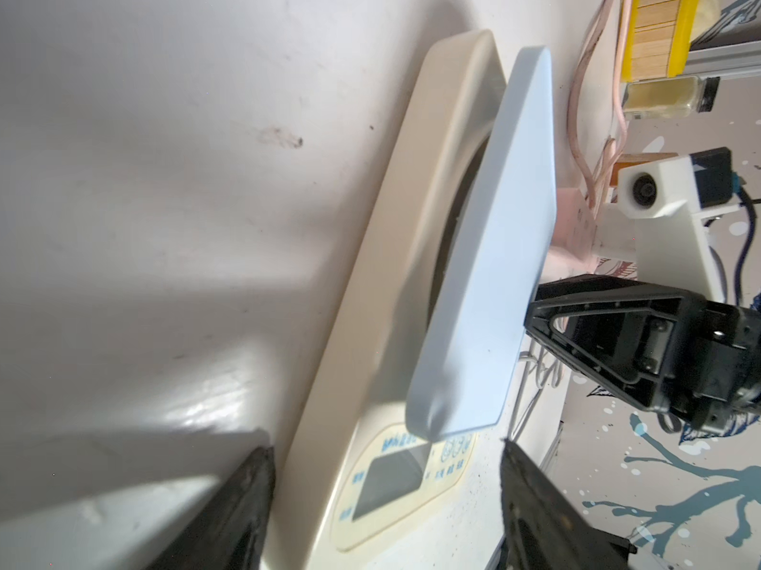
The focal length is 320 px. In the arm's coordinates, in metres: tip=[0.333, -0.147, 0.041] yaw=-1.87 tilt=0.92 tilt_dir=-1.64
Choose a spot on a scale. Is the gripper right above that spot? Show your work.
Scale: pixel (484, 245)
Going straight down, the gripper lands at: (372, 453)
Gap right in the image ≈ 0.030 m
Gap up in the image ≈ 0.058 m
Image right, in the arm's axes = (cos(yaw), sin(yaw)) = (cos(-1.87), sin(-1.87)) = (-0.295, -0.956)
Image up, in the arm's axes = (-sin(yaw), cos(yaw)) = (0.956, -0.295)
Move = gap right * image right + gap up * image up = 0.030 * (-0.295, -0.956) + 0.058 * (0.956, -0.295) = (0.047, -0.046) m
Goal = tip + move = (0.333, -0.147) + (0.047, -0.046) = (0.380, -0.193) m
Length of the move = sqrt(0.047^2 + (-0.046)^2) = 0.066 m
Lined up (within 0.02 m)? 0.066 >= 0.02, so no
